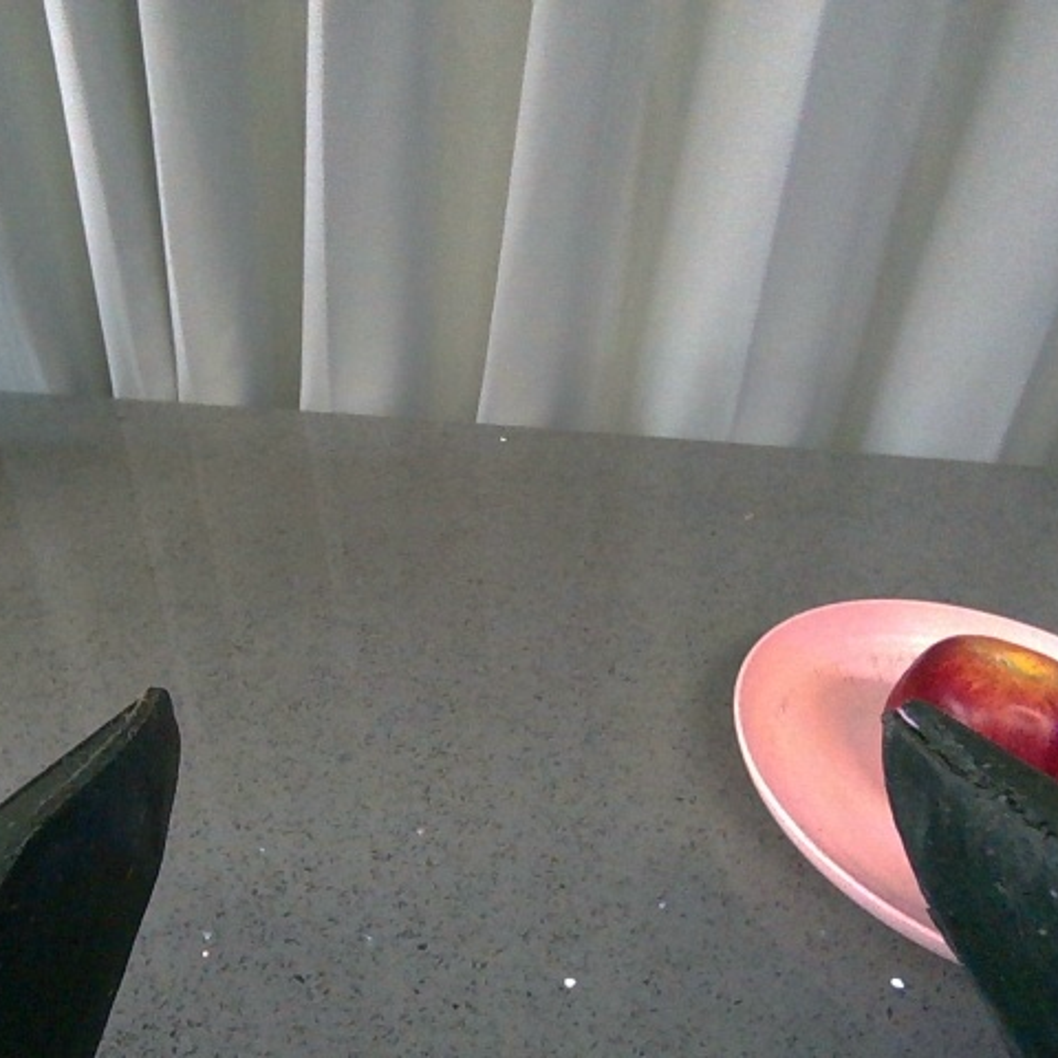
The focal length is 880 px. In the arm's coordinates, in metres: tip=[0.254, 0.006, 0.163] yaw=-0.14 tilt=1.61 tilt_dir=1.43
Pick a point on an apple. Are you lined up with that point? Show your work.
Apple: at (999, 697)
Going straight down, the gripper lands: below the picture
Offset right in the picture ≈ 0.225 m
Offset up in the picture ≈ 0.206 m
Picture right, in the arm's axes = (cos(yaw), sin(yaw)) = (cos(-0.14), sin(-0.14)) = (0.990, -0.140)
Picture up, in the arm's axes = (-sin(yaw), cos(yaw)) = (0.140, 0.990)
Move = offset right × picture right + offset up × picture up = 0.225 × (0.990, -0.140) + 0.206 × (0.140, 0.990) = (0.252, 0.172) m
Goal = tip + move = (0.254, 0.006) + (0.252, 0.172) = (0.506, 0.178) m
Length of the move = √(0.252² + 0.172²) = 0.305 m
Lined up (within 0.02 m)? 0.305 ≥ 0.02, so no
